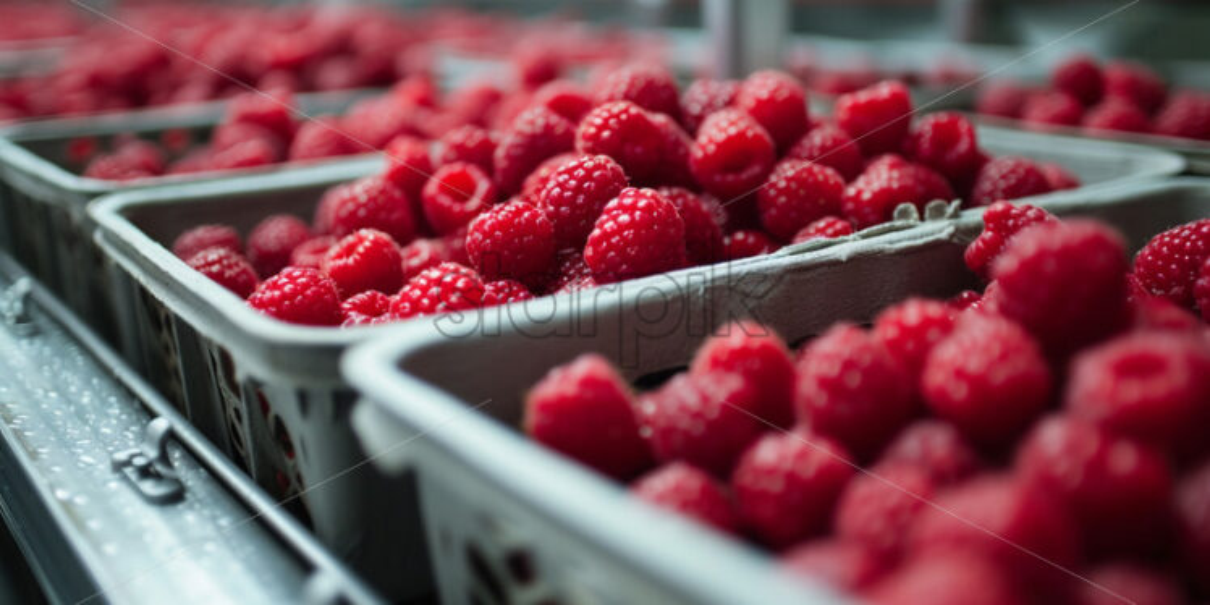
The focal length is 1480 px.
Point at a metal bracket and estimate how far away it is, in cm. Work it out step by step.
Position in the image: (151, 465)
Edge pixels: (148, 423), (159, 503)
Span in the image = sqrt((159 - 148)^2 + (503 - 423)^2) = 81 px
Physical span: about 1.6 cm
Depth = focal length * physical span / span in the image = 1480 * 1.6 / 81 = 29.2 cm
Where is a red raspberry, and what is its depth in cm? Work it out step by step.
Position in the image: (1000, 528)
Edge pixels: (921, 513), (1078, 544)
Span in the image = sqrt((1078 - 921)^2 + (544 - 513)^2) = 160 px
Physical span: about 2.1 cm
Depth = focal length * physical span / span in the image = 1480 * 2.1 / 160 = 19.4 cm
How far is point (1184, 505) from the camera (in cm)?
19.9
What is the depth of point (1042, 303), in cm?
22.8
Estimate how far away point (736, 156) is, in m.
0.321
